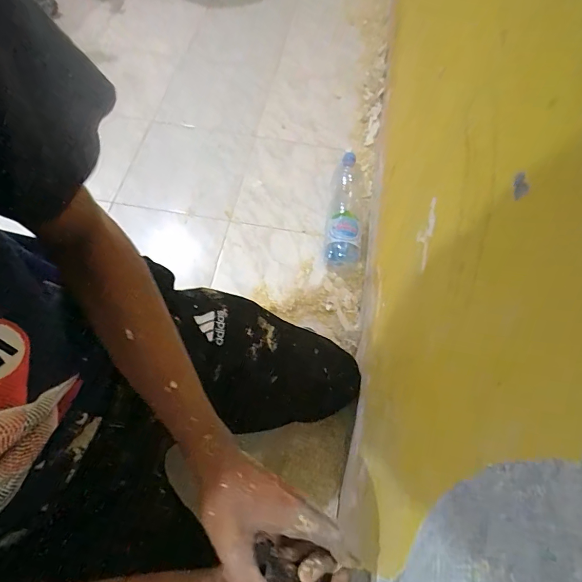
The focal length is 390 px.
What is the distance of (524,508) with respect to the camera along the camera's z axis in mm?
175

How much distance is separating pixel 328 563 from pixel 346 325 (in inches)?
21.21

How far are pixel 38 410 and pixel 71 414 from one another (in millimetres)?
68

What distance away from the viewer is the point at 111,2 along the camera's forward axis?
138.0 cm

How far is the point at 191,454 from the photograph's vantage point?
1.094ft

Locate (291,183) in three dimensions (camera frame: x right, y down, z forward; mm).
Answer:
(1, -282, 1023)

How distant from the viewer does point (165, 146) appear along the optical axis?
3.637 ft

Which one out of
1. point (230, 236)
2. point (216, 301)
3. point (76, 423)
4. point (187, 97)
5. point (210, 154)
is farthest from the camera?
point (187, 97)

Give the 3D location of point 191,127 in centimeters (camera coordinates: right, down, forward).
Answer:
(-29.0, -47.8, 113.5)

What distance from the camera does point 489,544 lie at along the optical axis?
0.648 ft

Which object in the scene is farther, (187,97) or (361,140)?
(187,97)

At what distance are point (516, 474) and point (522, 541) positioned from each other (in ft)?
0.09

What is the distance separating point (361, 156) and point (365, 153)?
1.5 cm

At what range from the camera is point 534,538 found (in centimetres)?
16.6

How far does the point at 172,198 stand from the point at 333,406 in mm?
671

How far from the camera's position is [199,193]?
101.8 centimetres

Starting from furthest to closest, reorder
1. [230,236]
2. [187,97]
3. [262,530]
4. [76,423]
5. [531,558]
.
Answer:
[187,97]
[230,236]
[76,423]
[262,530]
[531,558]

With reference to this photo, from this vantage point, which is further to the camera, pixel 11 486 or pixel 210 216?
pixel 210 216

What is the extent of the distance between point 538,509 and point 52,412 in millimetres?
352

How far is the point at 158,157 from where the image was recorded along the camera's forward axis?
1.09 meters

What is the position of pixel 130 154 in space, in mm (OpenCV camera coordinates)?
(-449, -382, 1087)

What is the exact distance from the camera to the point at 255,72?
1226 millimetres

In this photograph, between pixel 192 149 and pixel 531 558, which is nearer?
pixel 531 558
